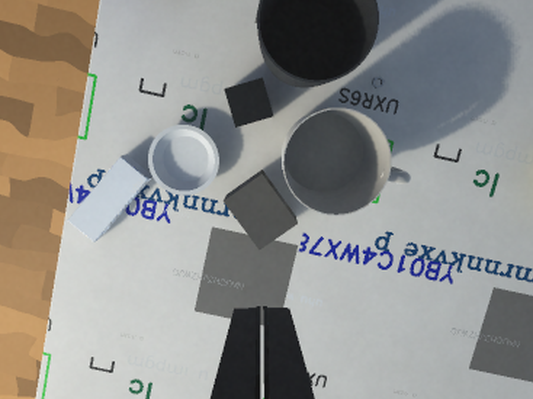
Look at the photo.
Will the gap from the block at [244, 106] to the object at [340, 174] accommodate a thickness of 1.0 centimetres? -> Yep
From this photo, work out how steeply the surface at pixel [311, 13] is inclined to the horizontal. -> 0°
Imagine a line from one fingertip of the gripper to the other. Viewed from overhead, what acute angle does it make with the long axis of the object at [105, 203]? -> 48°
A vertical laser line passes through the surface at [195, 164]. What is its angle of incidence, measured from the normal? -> 0°
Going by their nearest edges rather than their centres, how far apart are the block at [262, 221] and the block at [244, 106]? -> 4.6 centimetres
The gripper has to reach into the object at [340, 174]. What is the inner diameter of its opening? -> 8.1 centimetres
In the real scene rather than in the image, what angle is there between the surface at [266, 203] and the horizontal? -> 0°
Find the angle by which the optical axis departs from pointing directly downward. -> 11°
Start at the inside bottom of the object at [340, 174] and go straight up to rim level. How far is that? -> 8.5 centimetres
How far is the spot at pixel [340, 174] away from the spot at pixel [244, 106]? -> 11.3 centimetres
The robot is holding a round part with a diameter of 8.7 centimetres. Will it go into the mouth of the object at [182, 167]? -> Nope
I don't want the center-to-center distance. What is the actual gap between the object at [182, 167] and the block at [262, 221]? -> 1.9 centimetres
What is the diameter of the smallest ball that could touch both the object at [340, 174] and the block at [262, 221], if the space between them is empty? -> 1.6 centimetres
